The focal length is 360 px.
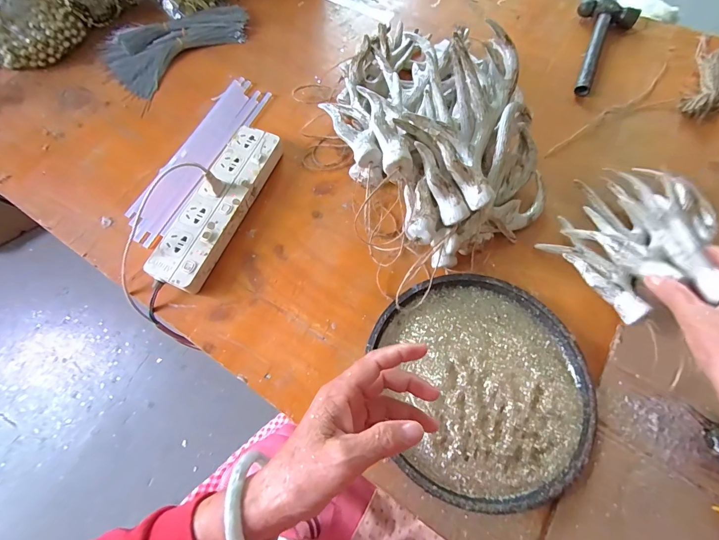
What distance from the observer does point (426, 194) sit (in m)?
0.403

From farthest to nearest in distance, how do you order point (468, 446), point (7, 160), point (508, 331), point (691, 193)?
point (7, 160), point (691, 193), point (508, 331), point (468, 446)

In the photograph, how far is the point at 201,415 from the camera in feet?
3.239

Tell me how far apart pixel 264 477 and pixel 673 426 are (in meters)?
0.407

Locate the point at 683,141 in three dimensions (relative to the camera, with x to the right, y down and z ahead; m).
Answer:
(0.478, -0.193, 0.551)

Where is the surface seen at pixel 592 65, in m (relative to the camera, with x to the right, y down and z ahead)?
(0.386, -0.343, 0.603)

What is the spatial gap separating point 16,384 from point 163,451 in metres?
0.485

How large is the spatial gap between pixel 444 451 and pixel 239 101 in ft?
1.908

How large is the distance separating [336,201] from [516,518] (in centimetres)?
40.9

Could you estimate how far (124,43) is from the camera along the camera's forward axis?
0.617 m

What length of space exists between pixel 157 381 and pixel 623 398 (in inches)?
41.05

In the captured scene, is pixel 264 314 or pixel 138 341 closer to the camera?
pixel 264 314

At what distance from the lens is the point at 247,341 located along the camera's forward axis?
1.397 ft

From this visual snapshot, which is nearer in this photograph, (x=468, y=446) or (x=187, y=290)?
(x=468, y=446)

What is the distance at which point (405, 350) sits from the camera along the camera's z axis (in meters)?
0.284

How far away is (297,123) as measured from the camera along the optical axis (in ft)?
1.832

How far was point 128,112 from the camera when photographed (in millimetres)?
569

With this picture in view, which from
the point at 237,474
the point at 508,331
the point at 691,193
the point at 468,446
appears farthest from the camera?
the point at 691,193

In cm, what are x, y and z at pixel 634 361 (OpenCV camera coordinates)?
(29.6, 9.7, 41.1)

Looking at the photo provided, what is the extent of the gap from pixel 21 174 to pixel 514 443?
30.14 inches

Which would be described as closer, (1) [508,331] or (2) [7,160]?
(1) [508,331]

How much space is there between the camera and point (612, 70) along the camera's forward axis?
0.627 meters

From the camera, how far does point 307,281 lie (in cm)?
45.7
